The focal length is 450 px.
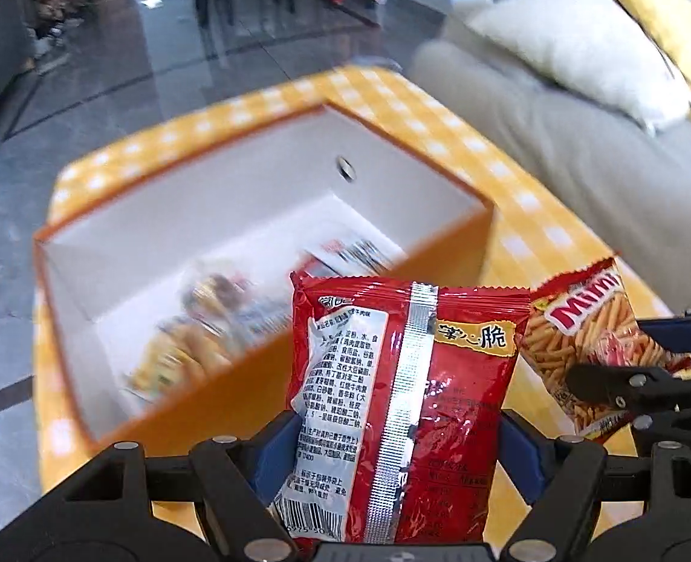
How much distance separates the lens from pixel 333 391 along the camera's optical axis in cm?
12.9

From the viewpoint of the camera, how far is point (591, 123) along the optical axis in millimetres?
616

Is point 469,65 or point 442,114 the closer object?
point 442,114

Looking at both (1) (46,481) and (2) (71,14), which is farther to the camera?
(2) (71,14)

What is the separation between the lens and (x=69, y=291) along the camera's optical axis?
0.349 m

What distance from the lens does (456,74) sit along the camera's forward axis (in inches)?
32.15

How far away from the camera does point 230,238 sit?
43.9cm

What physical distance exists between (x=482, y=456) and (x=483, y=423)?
0.010 metres

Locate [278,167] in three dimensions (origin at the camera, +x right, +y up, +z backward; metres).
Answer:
(-0.065, 0.109, -0.425)

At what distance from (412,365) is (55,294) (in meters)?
0.292

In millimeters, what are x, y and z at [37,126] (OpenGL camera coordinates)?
(-1530, 772, -1737)

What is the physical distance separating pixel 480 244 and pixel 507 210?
180 millimetres

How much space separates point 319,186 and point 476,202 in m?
0.208

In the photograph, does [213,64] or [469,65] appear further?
[213,64]

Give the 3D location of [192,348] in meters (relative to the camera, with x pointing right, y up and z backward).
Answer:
(-0.102, -0.043, -0.285)

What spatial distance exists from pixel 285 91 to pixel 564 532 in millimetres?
715

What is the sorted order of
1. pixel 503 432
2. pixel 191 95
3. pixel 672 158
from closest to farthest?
pixel 503 432, pixel 672 158, pixel 191 95

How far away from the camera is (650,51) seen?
607 mm

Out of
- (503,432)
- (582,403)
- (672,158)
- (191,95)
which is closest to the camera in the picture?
(503,432)

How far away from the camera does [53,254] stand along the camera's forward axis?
0.319 metres

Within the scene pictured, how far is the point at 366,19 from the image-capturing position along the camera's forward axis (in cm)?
230.9

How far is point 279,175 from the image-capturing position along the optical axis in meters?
0.430

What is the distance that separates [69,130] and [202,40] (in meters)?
1.013
